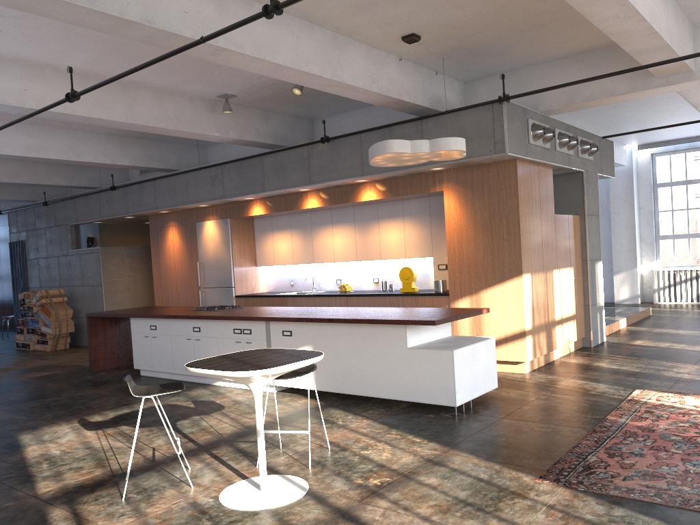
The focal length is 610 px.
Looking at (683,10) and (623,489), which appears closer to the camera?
(623,489)

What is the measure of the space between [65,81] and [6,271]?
530 inches

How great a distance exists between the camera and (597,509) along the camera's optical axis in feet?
12.0

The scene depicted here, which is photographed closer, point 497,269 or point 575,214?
point 497,269

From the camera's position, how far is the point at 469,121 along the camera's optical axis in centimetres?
736

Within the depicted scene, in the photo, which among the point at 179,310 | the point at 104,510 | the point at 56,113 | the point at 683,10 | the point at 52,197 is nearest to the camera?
the point at 104,510

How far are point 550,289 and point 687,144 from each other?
8892 mm

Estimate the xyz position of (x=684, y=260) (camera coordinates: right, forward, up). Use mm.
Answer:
(7589, 14875, 367)

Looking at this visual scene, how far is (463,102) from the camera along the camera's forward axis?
27.9 feet

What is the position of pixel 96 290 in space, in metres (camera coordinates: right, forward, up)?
(-5.97, 12.95, -0.32)

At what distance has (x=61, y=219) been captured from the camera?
13.7m

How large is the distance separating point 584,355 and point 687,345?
1.65 metres

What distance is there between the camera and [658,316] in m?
12.5

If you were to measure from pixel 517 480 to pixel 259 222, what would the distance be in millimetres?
8106

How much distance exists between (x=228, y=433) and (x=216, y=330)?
2454 mm

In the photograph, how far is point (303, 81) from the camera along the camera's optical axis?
630 centimetres

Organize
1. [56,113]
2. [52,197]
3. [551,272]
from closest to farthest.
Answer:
[56,113] < [551,272] < [52,197]

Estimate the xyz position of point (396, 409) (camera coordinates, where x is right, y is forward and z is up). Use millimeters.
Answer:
(214, 6329, -1395)

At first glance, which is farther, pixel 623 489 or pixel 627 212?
pixel 627 212

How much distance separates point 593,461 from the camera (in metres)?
4.45

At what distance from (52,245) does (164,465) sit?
1097 centimetres

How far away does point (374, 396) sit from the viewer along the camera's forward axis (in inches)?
254

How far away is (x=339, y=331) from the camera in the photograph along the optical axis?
6.70m
